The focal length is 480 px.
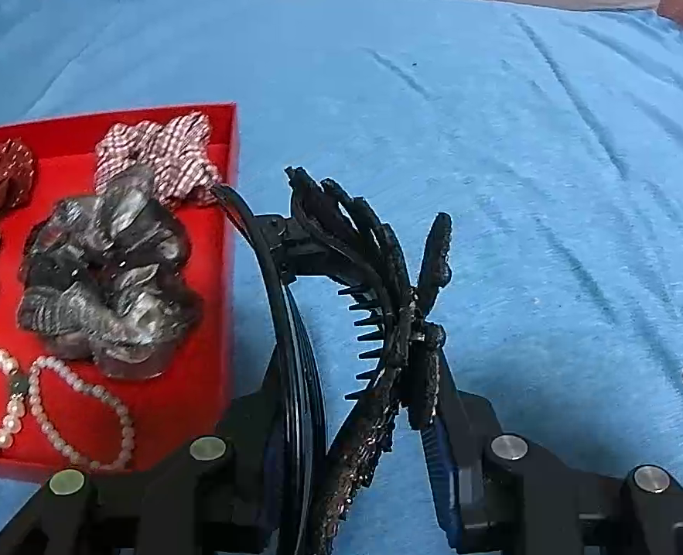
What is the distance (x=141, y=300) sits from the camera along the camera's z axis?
190 mm

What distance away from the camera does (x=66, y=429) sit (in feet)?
0.621

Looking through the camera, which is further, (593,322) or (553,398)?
(593,322)

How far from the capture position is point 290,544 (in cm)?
8.6

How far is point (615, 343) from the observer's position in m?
0.236

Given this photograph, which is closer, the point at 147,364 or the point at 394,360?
the point at 394,360

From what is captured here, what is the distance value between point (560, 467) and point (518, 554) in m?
0.021

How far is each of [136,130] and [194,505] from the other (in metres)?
0.267

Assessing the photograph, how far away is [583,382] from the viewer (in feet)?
0.729

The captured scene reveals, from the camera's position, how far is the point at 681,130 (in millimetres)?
364

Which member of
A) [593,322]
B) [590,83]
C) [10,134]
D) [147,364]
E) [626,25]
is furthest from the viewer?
[626,25]

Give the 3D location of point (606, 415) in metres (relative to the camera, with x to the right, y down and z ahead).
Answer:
(0.134, 0.074, 0.210)

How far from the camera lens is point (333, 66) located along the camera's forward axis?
386mm

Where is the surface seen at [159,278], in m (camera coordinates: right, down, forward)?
(-0.082, 0.001, 0.203)

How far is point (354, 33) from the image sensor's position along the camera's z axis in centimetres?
43.0

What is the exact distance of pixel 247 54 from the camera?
395 millimetres

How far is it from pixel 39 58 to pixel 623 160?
1.867 feet

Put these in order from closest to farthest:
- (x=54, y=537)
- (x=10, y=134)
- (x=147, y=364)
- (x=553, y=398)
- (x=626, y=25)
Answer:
(x=54, y=537) → (x=147, y=364) → (x=553, y=398) → (x=10, y=134) → (x=626, y=25)

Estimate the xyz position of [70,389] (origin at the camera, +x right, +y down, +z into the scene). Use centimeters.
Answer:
(-13.2, 5.7, 20.1)

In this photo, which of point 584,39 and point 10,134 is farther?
point 584,39

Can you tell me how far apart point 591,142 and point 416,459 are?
29.6 centimetres

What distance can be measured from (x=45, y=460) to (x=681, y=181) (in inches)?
18.83

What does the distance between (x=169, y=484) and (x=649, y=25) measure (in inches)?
30.53
